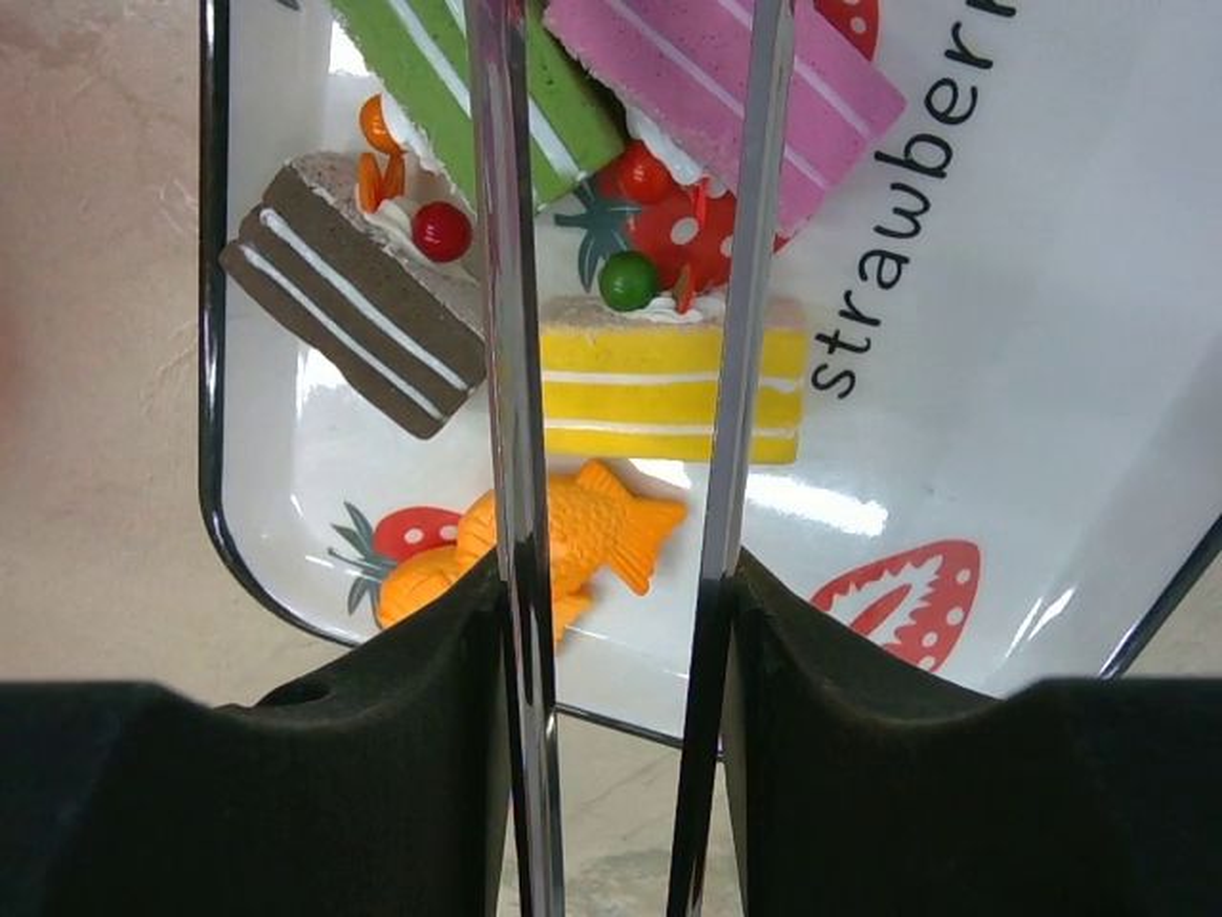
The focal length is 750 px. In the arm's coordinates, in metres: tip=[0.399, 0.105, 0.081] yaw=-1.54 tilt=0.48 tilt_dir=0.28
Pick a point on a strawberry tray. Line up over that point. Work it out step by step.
Strawberry tray: pixel (999, 497)
Spot straight below the gripper: (638, 471)
Error right in the image ≈ 0.096 m
Error up in the image ≈ -0.015 m
Image right, in the arm's axes = (cos(yaw), sin(yaw)) = (cos(-1.54), sin(-1.54)) = (0.031, -1.000)
Image up, in the arm's axes = (-sin(yaw), cos(yaw)) = (1.000, 0.031)
Move = error right * image right + error up * image up = 0.096 * (0.031, -1.000) + (-0.015) * (1.000, 0.031) = (-0.012, -0.096) m
New position = tip + move = (0.399, 0.105) + (-0.012, -0.096) = (0.387, 0.009) m
Distance to move = sqrt((-0.012)^2 + (-0.096)^2) = 0.097 m
Lined up before the move (within 0.02 m)? 0.097 >= 0.02, so no
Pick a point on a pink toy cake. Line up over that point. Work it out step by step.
Pink toy cake: pixel (673, 56)
Spot straight below the gripper: (638, 471)
Error right in the image ≈ 0.007 m
Error up in the image ≈ 0.089 m
Image right, in the arm's axes = (cos(yaw), sin(yaw)) = (cos(-1.54), sin(-1.54)) = (0.031, -1.000)
Image up, in the arm's axes = (-sin(yaw), cos(yaw)) = (1.000, 0.031)
Move = error right * image right + error up * image up = 0.007 * (0.031, -1.000) + 0.089 * (1.000, 0.031) = (0.089, -0.004) m
New position = tip + move = (0.399, 0.105) + (0.089, -0.004) = (0.488, 0.101) m
Distance to move = sqrt(0.089^2 + (-0.004)^2) = 0.089 m
Lined up before the move (within 0.02 m)? 0.089 >= 0.02, so no
